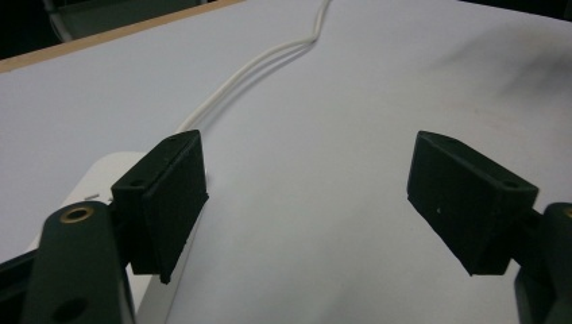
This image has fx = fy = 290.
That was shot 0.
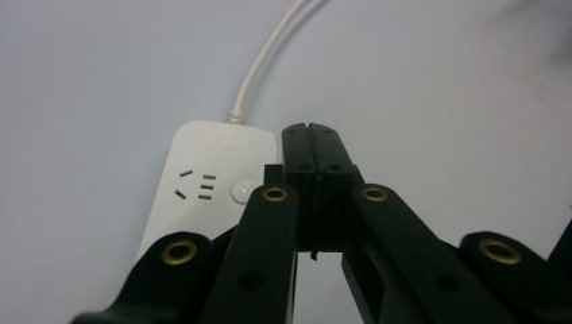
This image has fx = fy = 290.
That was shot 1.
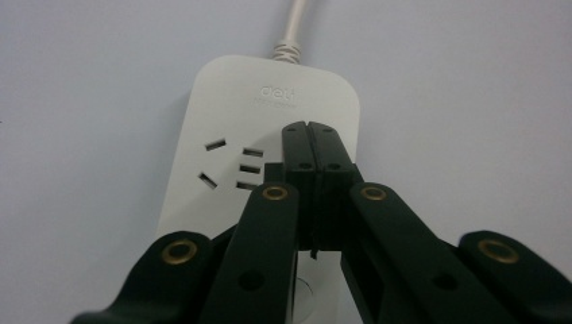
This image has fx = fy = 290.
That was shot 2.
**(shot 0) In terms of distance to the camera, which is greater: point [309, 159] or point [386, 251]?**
Looks like point [309, 159].

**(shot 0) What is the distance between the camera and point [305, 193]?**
Somewhere near 206 millimeters.

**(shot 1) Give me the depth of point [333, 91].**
Estimated at 252 millimeters.

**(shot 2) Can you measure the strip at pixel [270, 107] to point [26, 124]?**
My estimate is 119 millimeters.

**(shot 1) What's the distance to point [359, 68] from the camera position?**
Roughly 266 millimeters.

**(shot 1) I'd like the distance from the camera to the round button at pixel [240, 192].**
I'd estimate 174 millimeters.

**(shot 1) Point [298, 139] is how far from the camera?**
107 millimeters, roughly.

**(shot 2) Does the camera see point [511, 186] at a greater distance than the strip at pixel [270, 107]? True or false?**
true

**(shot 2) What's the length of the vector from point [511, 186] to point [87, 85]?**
Looks like 218 millimeters.

